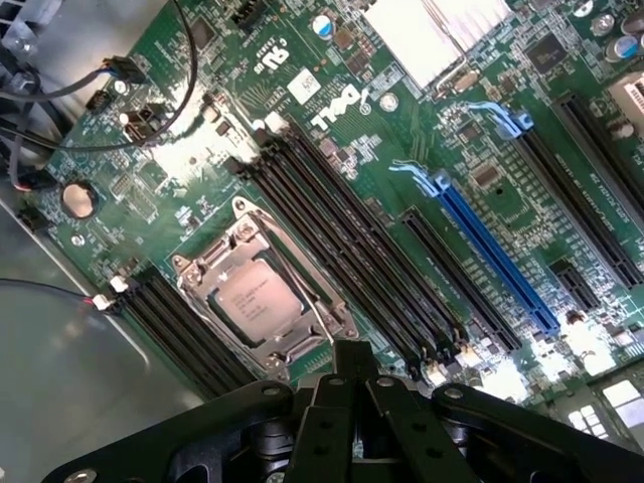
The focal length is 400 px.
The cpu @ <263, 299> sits 22.5cm from the camera.
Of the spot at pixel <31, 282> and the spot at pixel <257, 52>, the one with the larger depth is the spot at pixel <31, 282>.
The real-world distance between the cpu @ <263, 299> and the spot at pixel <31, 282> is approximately 13.6cm.
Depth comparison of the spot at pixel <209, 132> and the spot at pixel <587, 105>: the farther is the spot at pixel <209, 132>.
